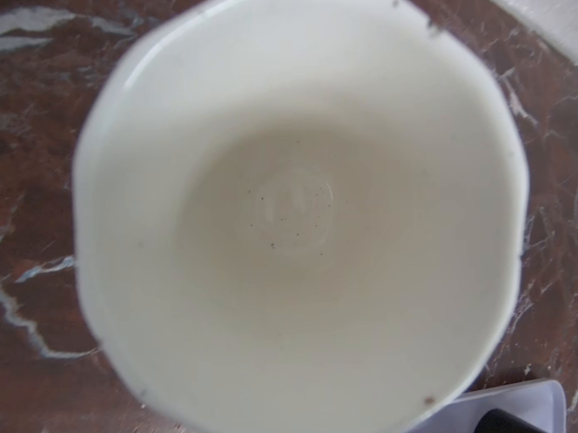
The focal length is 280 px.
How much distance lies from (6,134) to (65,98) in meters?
0.030

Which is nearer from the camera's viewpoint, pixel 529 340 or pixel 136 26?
pixel 136 26

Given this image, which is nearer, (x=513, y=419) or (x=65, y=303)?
(x=65, y=303)

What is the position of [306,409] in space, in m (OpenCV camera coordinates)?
(0.004, 0.040, 0.062)

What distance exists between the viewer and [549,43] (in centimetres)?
36.7

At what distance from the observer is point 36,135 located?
0.148 meters

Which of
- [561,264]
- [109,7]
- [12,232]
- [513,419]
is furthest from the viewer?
[561,264]

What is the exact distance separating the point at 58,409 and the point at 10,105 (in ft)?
0.463

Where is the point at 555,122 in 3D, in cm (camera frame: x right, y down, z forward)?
(36.1, -12.0, 36.4)

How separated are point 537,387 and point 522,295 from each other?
0.333 ft

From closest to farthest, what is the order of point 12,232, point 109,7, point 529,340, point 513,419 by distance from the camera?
1. point 12,232
2. point 109,7
3. point 513,419
4. point 529,340

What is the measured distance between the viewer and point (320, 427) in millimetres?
65

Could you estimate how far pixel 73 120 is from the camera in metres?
0.154

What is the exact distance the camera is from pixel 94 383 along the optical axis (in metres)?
0.151

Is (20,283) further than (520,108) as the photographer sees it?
No

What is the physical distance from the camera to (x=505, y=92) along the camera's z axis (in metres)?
0.317

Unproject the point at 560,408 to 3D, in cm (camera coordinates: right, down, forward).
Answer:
(32.6, 21.4, 31.6)

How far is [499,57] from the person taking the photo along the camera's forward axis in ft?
1.035

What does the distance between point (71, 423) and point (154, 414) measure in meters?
0.038

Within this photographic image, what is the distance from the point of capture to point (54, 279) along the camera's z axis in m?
0.147

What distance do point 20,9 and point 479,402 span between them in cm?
43.8

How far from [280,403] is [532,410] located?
1.347ft

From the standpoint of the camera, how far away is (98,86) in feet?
0.522
